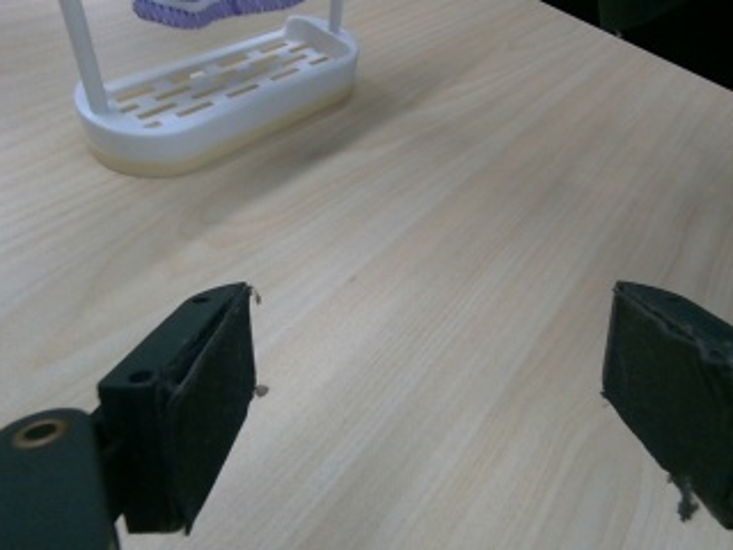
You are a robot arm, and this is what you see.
nearest to cam (the spot at (660, 223)|the spot at (626, 115)) ... The spot at (660, 223)
3D dist the spot at (482, 395) to the spot at (699, 145) ... 11.5 inches
nearer of the spot at (699, 145) and the spot at (482, 395) ... The spot at (482, 395)
range to the spot at (10, 113) ... 10.1 inches
the spot at (349, 273) z-depth ... 8.7 inches
real distance the spot at (10, 113) to the spot at (349, 273) ... 7.5 inches
